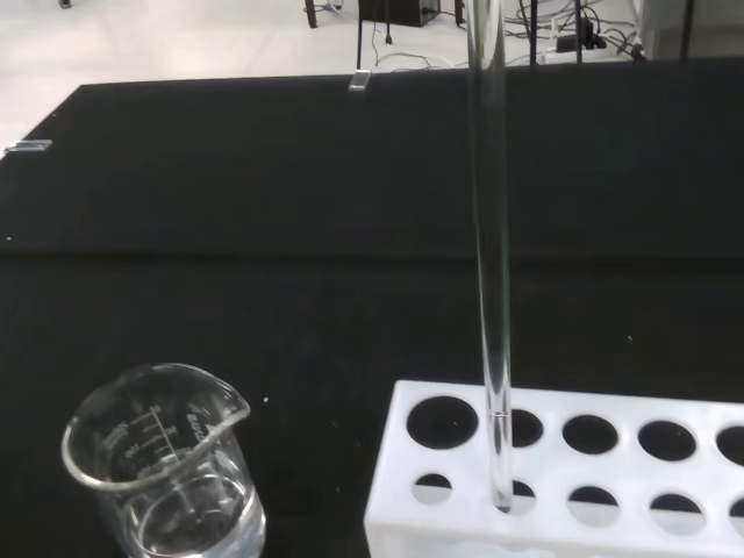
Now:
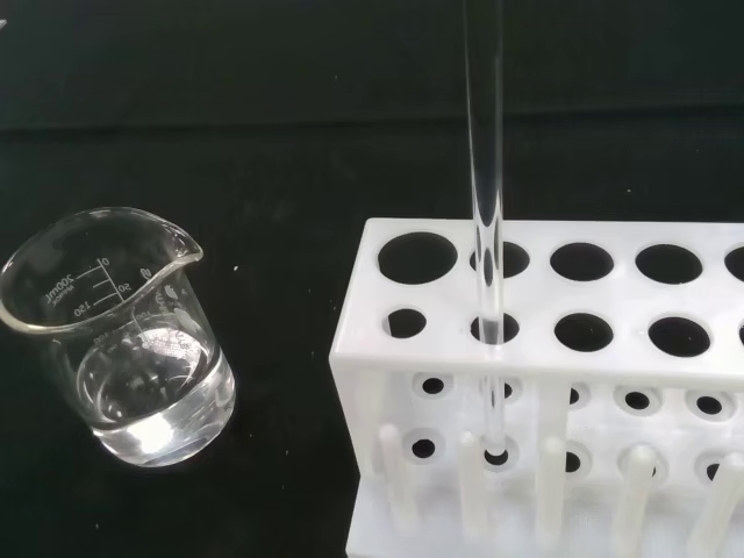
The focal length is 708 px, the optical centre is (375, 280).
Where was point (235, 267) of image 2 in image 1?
[265, 399]
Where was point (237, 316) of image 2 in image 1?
[267, 450]
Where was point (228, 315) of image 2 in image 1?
[258, 448]
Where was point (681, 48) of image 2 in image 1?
[675, 198]
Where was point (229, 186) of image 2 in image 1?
[260, 317]
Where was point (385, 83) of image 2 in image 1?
[404, 220]
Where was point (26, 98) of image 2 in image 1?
[70, 221]
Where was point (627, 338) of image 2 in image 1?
[631, 514]
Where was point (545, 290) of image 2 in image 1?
[558, 460]
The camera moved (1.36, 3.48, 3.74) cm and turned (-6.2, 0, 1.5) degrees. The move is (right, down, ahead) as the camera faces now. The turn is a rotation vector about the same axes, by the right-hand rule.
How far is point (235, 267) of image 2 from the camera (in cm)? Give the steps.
Match in image 1: (265, 399)
Lens distortion: small
Corrected for the turn = (265, 399) rotated by (6.2, 0, -1.5) degrees = (268, 324)
Disparity in y = 324 − 267 = 57 px
Pixels from centre = 324 − 280 = 44 px
Depth = (focal length × move down − pixels from centre × move ahead) ÷ disparity = (708 × 3.48 − 44 × 3.74) ÷ 57 = (2463.84 − 164.56) ÷ 57 = 2299.28 ÷ 57 = 40.3 cm
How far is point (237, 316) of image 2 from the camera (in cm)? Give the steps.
Match in image 1: (267, 450)
Lens distortion: small
Corrected for the turn = (267, 450) rotated by (6.2, 0, -1.5) degrees = (273, 373)
Disparity in y = 373 − 316 = 57 px
Pixels from centre = 373 − 280 = 93 px
Depth = (focal length × move down − pixels from centre × move ahead) ÷ disparity = (708 × 3.48 − 93 × 3.74) ÷ 57 = (2463.84 − 347.82) ÷ 57 = 2116.02 ÷ 57 = 37.1 cm
